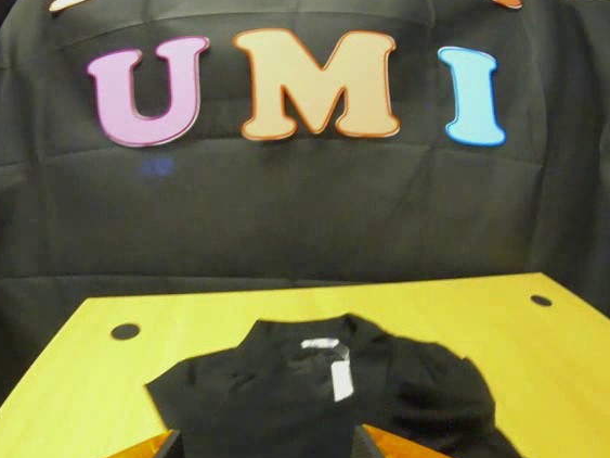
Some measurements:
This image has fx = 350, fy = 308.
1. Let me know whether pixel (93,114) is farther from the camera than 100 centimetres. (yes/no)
no
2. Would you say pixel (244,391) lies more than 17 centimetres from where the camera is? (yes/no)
yes
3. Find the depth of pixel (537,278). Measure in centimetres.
75.2
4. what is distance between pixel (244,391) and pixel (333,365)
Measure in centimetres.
11.9
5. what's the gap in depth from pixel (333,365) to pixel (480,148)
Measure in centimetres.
31.4
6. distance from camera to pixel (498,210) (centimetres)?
74.4
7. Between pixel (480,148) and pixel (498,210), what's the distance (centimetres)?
17.2
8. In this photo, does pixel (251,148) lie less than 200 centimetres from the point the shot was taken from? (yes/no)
yes
